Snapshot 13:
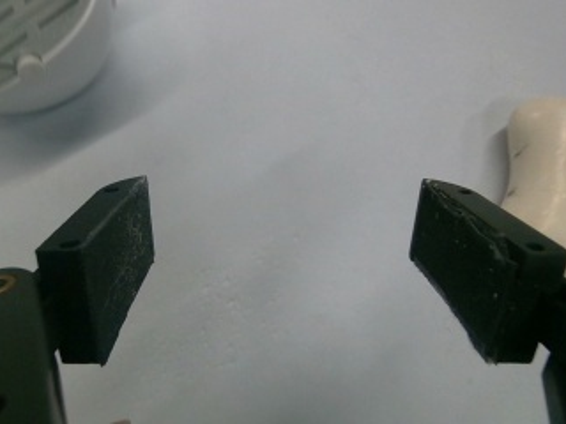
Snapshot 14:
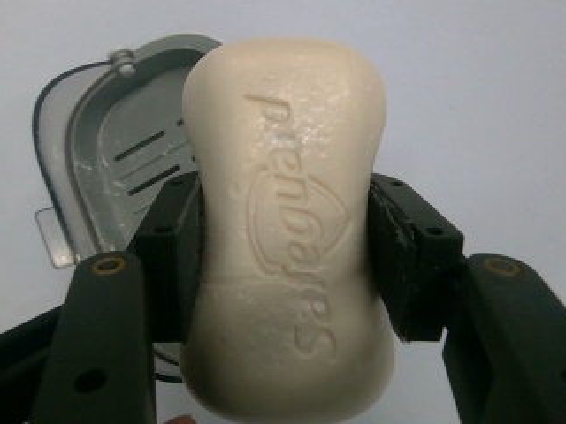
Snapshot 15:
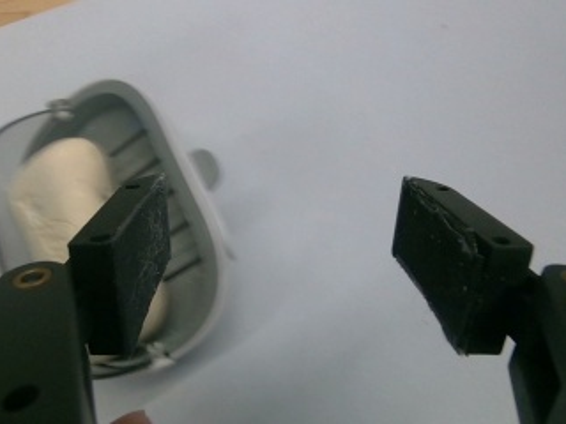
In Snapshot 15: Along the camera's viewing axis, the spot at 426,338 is 20.9 centimeters out.
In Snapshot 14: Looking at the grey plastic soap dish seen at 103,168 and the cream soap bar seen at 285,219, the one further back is the grey plastic soap dish.
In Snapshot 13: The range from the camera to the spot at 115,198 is 8.9 centimeters.
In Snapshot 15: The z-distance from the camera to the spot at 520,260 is 7.5 centimeters.
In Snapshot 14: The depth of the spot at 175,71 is 15.5 centimeters.
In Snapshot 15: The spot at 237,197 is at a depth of 21.8 centimeters.
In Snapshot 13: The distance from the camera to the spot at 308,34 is 22.0 centimeters.
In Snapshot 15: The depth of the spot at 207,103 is 23.4 centimeters.
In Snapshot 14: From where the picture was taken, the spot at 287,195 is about 7.9 centimeters away.
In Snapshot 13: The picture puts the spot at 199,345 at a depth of 15.7 centimeters.
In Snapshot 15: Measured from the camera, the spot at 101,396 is 17.8 centimeters away.
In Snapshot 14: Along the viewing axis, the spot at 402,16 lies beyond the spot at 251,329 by 13.4 centimeters.
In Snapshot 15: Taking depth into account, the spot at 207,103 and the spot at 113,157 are 7.6 centimeters apart.
